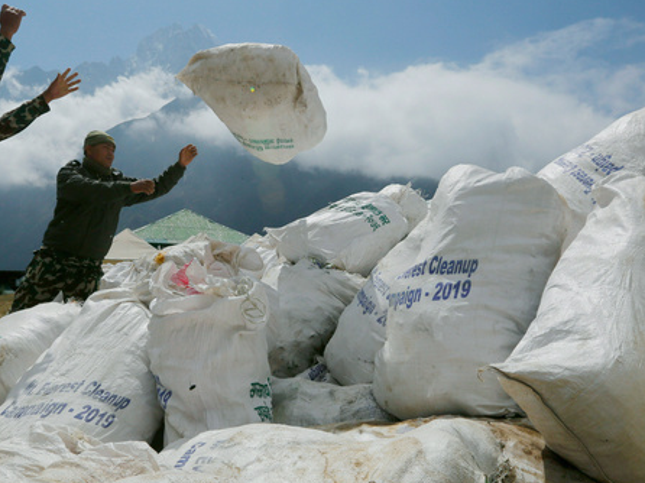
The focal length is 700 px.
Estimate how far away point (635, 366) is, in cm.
166.3
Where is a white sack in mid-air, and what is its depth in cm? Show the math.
Position in the image: (259, 97)
Endpoints: (195, 54), (321, 140)
Size in the image = √((321 - 195)² + (140 - 54)²) = 153 px
Actual size ≈ 71.1 cm
Distance from the camera = focal length × actual size / size in the image = 700 × 71.1 / 153 = 325.3 cm
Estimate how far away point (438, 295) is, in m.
2.177
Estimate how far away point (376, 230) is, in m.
3.409
